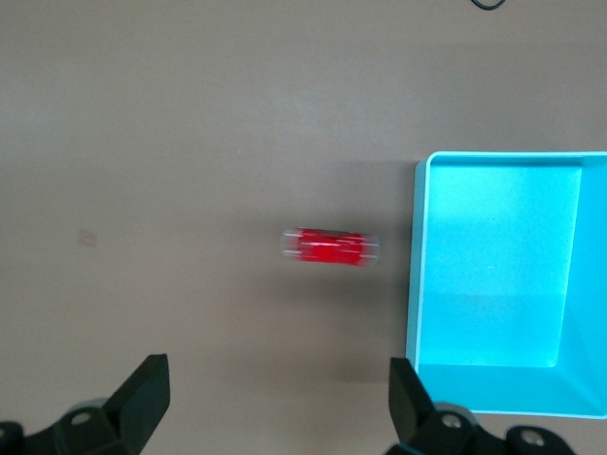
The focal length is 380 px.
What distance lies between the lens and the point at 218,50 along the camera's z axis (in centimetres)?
50.8

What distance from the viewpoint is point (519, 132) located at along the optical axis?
0.496 metres

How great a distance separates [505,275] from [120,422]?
21.45 inches

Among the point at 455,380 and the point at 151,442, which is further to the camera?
the point at 151,442

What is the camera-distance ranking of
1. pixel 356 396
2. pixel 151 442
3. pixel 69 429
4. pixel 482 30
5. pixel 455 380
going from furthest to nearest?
pixel 151 442
pixel 356 396
pixel 455 380
pixel 482 30
pixel 69 429

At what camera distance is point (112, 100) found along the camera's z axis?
0.529 meters

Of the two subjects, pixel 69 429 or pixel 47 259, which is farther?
pixel 47 259

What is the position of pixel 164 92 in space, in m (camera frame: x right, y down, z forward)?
(-0.193, -0.187, 0.522)

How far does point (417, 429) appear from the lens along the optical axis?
0.111m

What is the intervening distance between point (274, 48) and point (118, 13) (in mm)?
217

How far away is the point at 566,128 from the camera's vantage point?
1.611ft

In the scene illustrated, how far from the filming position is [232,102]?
1.698 feet

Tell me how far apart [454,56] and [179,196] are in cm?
42.1

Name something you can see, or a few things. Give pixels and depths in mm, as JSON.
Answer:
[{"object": "red beetle toy", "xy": [331, 246], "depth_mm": 493}, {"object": "blue box", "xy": [418, 269], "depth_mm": 471}]

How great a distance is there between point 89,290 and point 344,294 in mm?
392

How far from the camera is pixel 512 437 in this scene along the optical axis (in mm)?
96

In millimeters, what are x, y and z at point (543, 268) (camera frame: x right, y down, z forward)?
(343, 58, 529)

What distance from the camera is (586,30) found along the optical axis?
471 mm
